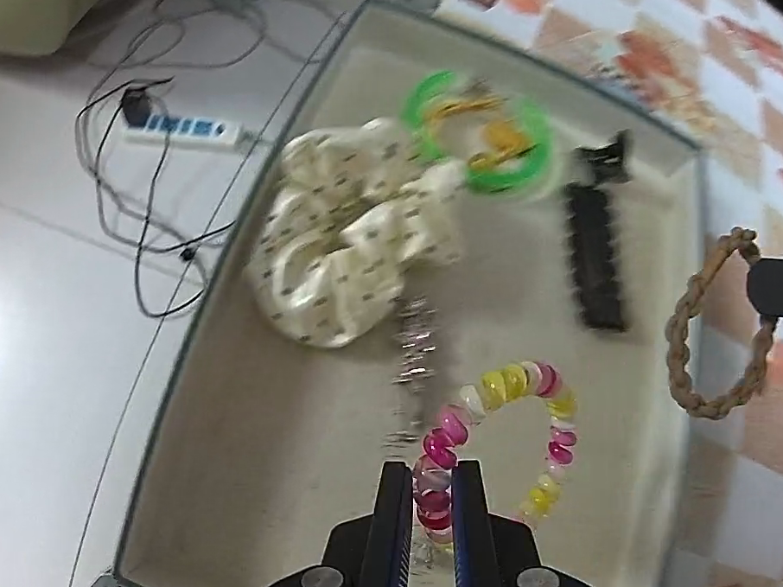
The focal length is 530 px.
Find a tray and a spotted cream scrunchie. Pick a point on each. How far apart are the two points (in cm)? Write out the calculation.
Tray: pixel (265, 445), depth ≈ 20.5 cm
Spotted cream scrunchie: pixel (357, 211), depth ≈ 21.9 cm
Gap in the image plane ≈ 10.3 cm
Depth gap = 21.9 - 20.5 = 1.4 cm
Total distance = √(gap in the image plane² + depth gap²) = √(10.3² + 1.4²) = 10.4 cm
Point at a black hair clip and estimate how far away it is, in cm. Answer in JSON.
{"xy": [588, 203], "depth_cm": 27.0}
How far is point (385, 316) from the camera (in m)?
0.230
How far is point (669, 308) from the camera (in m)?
0.274
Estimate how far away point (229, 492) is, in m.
0.197
